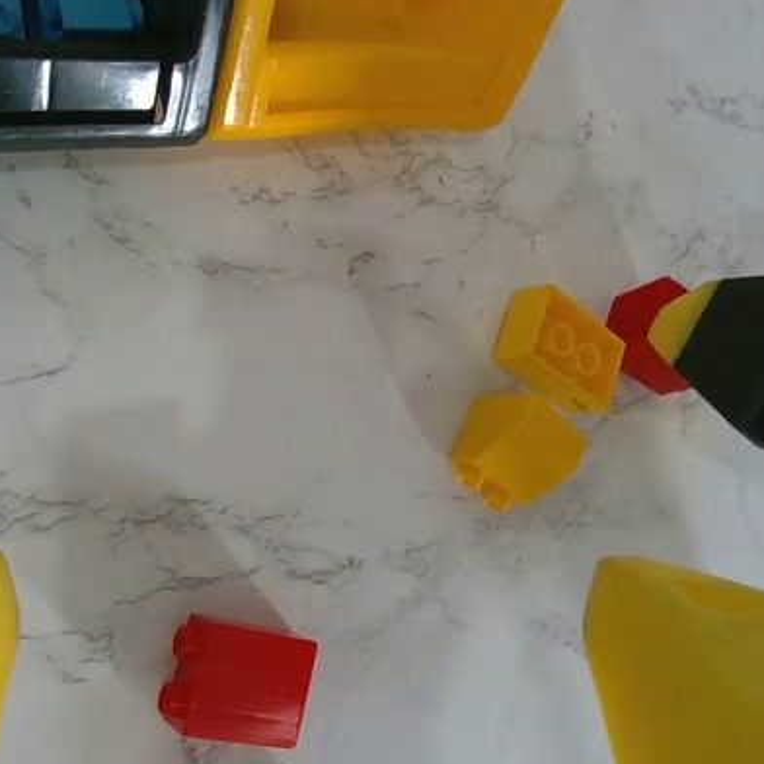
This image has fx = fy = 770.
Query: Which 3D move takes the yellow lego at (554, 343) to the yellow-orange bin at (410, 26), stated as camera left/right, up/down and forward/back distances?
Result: 2.2 inches left / 4.8 inches up / 0.0 inches forward
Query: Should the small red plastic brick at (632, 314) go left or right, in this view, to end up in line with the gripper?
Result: left
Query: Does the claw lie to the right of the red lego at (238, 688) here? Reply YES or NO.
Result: YES
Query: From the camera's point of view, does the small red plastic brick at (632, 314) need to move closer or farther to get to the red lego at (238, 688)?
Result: closer
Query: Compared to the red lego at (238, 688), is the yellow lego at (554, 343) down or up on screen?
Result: up
